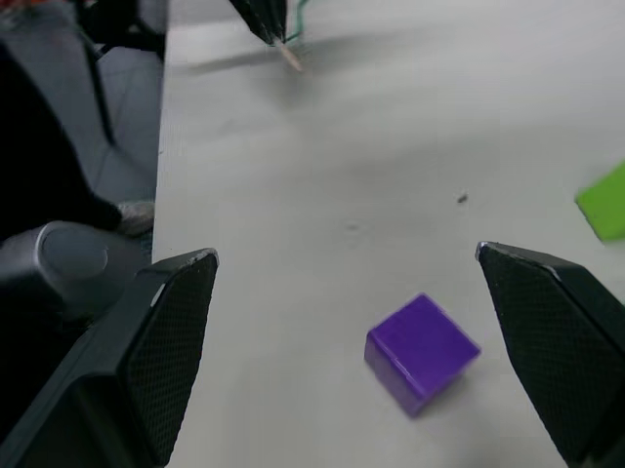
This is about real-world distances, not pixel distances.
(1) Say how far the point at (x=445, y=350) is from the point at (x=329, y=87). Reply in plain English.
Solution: Around 20.6 cm.
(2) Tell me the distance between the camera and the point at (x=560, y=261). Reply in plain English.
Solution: It's roughly 7.9 cm from the lens.
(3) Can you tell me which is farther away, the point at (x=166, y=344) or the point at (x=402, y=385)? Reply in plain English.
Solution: The point at (x=402, y=385), it's more distant.
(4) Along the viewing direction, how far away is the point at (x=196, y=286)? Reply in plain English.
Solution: It's about 8.7 cm away.
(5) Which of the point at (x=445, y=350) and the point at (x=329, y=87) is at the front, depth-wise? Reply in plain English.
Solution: Pretty sure it's the point at (x=445, y=350).
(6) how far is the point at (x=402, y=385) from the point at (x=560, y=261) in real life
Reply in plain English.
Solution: Estimated: 7.3 cm.
